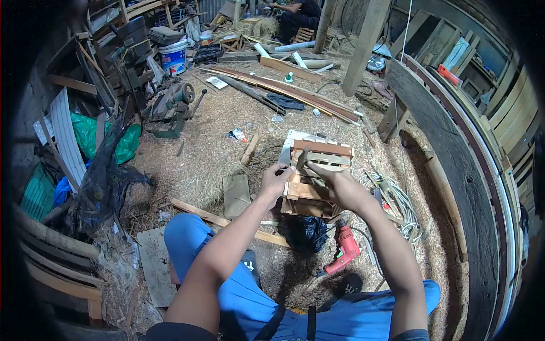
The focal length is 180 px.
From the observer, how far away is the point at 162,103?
79.3cm

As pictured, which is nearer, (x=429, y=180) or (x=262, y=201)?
(x=262, y=201)

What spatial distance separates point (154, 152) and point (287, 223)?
0.851 meters

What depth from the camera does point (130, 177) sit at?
2.440 ft

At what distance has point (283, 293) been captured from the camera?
616 millimetres

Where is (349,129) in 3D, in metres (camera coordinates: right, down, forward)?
(0.472, -0.307, 1.075)

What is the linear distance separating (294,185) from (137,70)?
92.8 centimetres

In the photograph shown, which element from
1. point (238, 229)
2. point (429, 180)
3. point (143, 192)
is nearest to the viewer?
point (238, 229)

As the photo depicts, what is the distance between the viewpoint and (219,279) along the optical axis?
287 mm

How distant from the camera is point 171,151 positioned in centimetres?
85.6

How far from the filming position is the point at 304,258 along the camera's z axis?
68.8 centimetres

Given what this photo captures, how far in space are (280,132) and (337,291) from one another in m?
0.915

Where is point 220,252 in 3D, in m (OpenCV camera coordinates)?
(-0.116, 0.153, 0.310)

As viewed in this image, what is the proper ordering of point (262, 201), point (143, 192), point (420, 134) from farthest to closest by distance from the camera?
point (420, 134)
point (143, 192)
point (262, 201)

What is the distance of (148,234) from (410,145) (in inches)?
65.20

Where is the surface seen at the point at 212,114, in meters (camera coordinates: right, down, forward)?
(-0.444, -0.407, 1.057)

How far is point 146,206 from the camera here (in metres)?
0.725

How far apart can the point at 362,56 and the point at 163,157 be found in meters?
1.407

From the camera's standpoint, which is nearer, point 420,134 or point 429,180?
point 429,180

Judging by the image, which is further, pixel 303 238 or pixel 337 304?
pixel 303 238

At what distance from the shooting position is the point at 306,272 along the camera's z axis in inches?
25.88

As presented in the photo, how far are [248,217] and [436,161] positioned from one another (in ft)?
4.000

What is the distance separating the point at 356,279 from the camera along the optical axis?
0.656m
